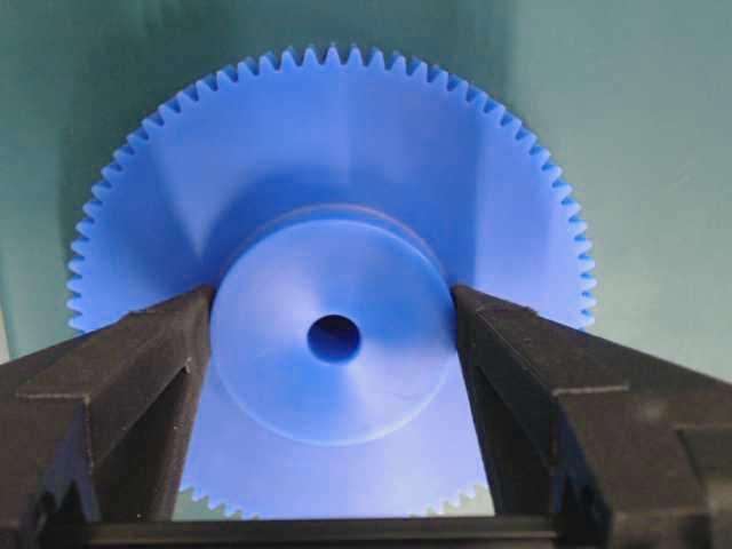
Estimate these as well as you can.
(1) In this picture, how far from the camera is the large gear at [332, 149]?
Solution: 15.4 cm
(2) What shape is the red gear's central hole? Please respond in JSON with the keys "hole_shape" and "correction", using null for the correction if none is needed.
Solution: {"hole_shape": "round", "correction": "The gear is blue, not red."}
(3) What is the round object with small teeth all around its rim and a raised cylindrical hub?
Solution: A plastic gear
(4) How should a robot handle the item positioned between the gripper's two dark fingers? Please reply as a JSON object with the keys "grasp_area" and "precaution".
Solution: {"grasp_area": "opposite sides of the raised cylindrical hub", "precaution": "Use moderate force and avoid pressing or knocking the fine teeth on the rim."}
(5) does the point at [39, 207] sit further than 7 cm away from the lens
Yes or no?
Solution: yes
